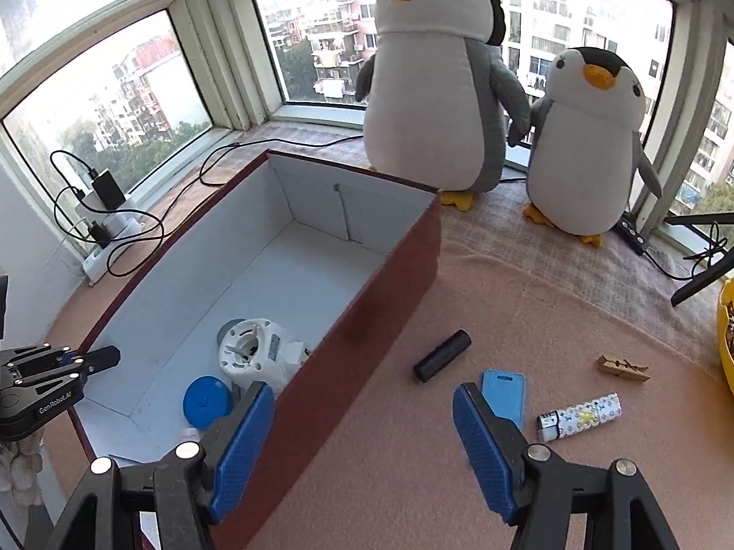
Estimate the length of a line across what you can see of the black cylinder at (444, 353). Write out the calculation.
Real span ~ 5.5 cm
Edge pixels: (416, 377), (468, 334)
Span in the image = sqrt((468 - 416)**2 + (377 - 334)**2) = 67 px
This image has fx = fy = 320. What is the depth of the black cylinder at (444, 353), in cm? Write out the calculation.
Distance from the camera = focal length * real span / span in the image = 320 * 5.5 / 67 = 26.3 cm
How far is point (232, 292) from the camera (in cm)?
33.0
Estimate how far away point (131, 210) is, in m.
0.423
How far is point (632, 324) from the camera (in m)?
0.242
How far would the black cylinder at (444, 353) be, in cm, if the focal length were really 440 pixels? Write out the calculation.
Distance from the camera = focal length * real span / span in the image = 440 * 5.5 / 67 = 36.1 cm
